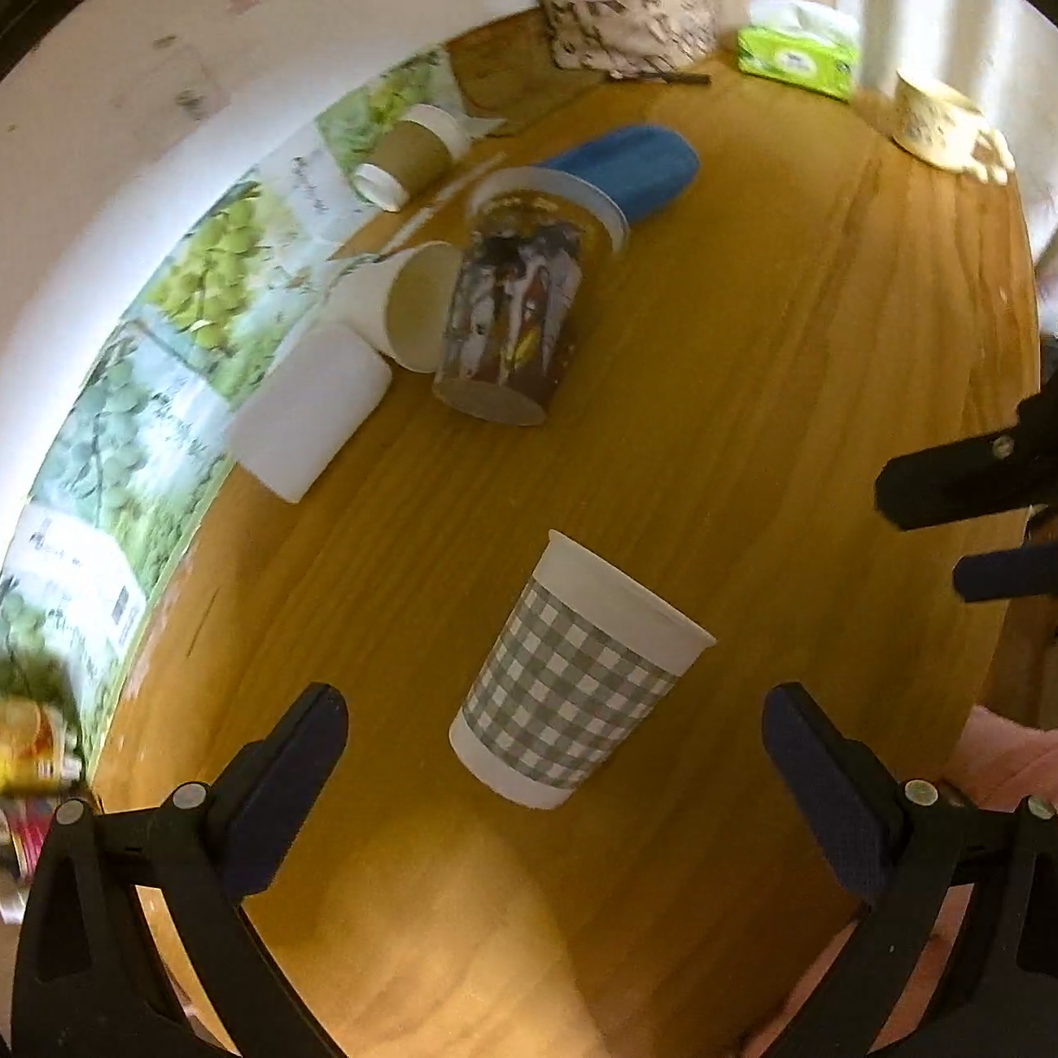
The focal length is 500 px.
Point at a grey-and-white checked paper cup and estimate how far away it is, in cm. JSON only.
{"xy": [577, 675], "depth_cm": 14.9}
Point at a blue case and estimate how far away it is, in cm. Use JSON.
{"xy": [622, 171], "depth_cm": 23.4}
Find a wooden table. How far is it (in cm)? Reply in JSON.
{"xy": [793, 406], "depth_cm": 22.6}
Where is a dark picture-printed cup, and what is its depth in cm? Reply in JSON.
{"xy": [517, 317], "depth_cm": 19.7}
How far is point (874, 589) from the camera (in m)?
0.20
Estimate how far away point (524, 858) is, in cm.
19.1
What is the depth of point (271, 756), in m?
0.08
